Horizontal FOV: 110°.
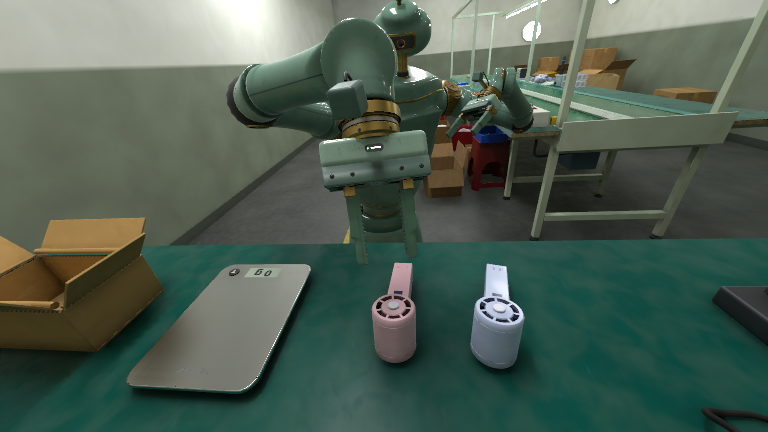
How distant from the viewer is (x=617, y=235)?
1.840 meters

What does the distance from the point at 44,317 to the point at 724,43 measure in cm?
585.7

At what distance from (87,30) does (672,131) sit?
10.690 ft

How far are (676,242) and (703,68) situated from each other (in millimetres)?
5123

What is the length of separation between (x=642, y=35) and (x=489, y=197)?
4732 mm

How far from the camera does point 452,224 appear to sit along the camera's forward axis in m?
2.128

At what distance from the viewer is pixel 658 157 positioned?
2.981m

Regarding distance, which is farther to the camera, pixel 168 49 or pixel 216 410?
pixel 168 49

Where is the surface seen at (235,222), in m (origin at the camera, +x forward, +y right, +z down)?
(2.451, -1.343, 0.059)

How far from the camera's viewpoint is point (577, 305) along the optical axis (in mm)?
387

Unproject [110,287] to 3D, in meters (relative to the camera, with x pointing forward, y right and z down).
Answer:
(0.400, -0.404, 0.106)

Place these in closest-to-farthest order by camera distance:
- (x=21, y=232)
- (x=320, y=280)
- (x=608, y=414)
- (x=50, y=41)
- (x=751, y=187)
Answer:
1. (x=608, y=414)
2. (x=320, y=280)
3. (x=21, y=232)
4. (x=50, y=41)
5. (x=751, y=187)

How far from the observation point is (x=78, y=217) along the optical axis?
1.495m

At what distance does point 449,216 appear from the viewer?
2.239 metres

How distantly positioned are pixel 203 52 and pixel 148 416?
9.905 ft

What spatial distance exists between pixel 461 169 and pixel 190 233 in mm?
2346

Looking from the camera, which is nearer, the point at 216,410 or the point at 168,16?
the point at 216,410

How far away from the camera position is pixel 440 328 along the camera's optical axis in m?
0.372

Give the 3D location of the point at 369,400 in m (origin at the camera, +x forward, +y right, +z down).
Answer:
(0.299, -0.016, 0.204)

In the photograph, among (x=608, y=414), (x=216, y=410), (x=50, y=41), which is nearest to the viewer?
(x=608, y=414)

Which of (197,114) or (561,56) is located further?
(561,56)

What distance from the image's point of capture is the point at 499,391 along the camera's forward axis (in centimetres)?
29.7

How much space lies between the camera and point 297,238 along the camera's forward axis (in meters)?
2.132
